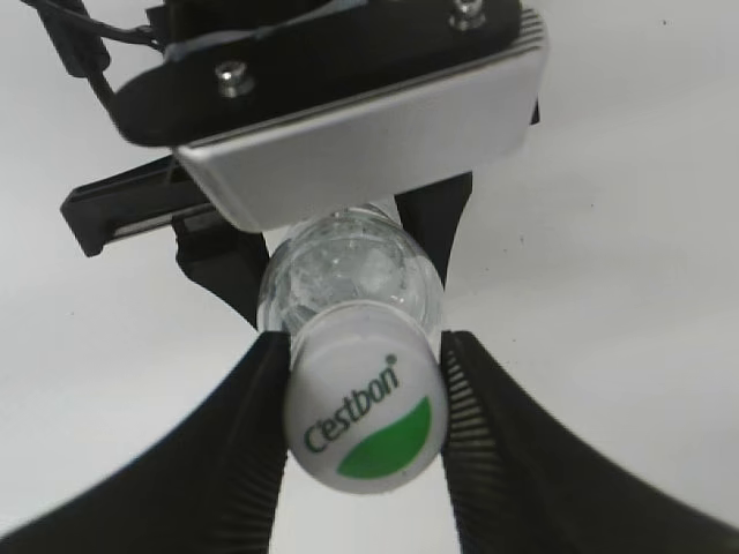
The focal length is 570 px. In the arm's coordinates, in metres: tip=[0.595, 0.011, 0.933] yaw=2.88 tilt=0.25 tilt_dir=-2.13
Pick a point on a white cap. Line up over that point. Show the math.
White cap: at (364, 398)
Going straight down, the gripper lands at: (367, 375)
Offset right in the image ≈ -0.003 m
Offset up in the image ≈ 0.006 m, after correcting for the viewing angle (in raw pixels, the point is below the landing spot)
Image right, in the arm's axes = (cos(yaw), sin(yaw)) = (cos(2.88), sin(2.88)) = (-0.966, 0.259)
Image up, in the arm's axes = (-sin(yaw), cos(yaw)) = (-0.259, -0.966)
Move = offset right × image right + offset up × image up = -0.003 × (-0.966, 0.259) + 0.006 × (-0.259, -0.966) = (0.001, -0.007) m
New position = tip + move = (0.595, 0.011) + (0.001, -0.007) = (0.596, 0.004) m
Length of the move = √(0.001² + (-0.007)²) = 0.007 m
Already lined up (within 0.02 m)? 0.007 < 0.02, so yes
